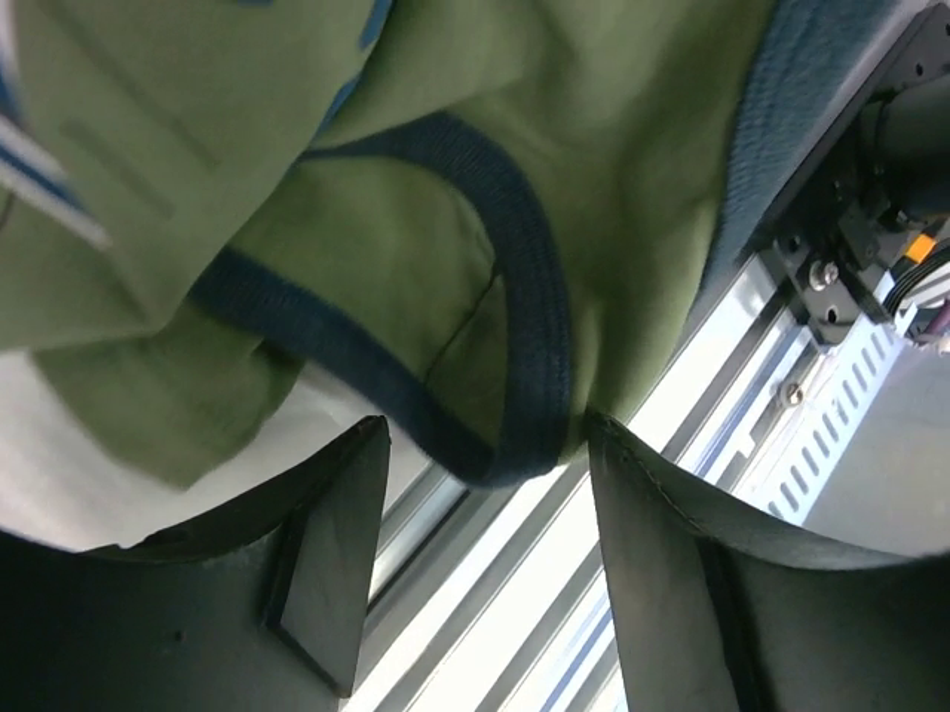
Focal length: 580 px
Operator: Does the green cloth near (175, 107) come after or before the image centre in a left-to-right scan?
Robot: before
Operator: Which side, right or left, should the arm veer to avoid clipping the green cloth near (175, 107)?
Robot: right
